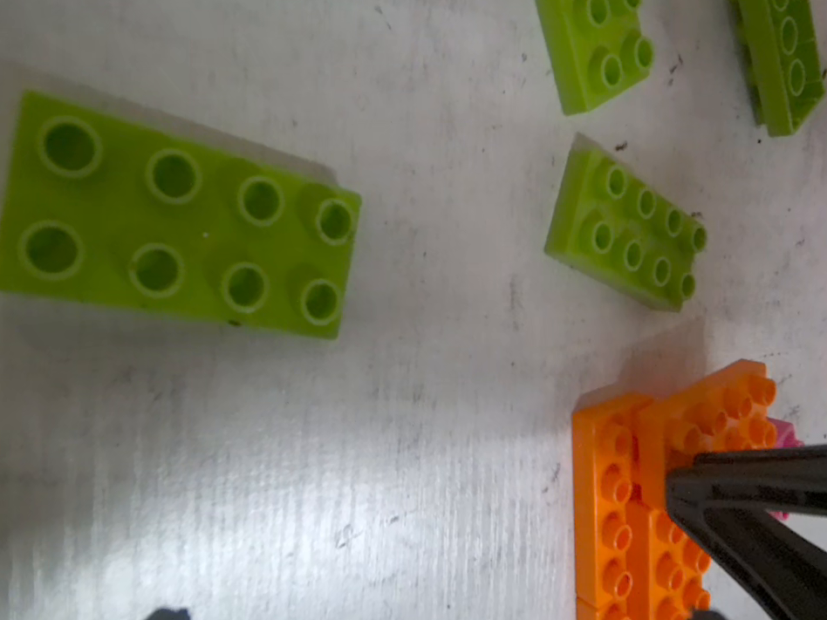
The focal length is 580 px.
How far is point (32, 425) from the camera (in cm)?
10.6
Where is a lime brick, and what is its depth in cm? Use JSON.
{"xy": [146, 221], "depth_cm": 10.4}
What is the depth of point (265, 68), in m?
0.12
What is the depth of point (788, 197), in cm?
25.9
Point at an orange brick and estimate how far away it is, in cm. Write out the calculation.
Position in the image: (606, 422)
Edge pixels: (590, 604), (612, 400)
Span in pixels = sqrt((612 - 590)**2 + (604 - 400)**2) = 205 px
Real span ~ 6.6 cm
Depth = focal length * real span / span in pixels = 580 * 6.6 / 205 = 18.7 cm
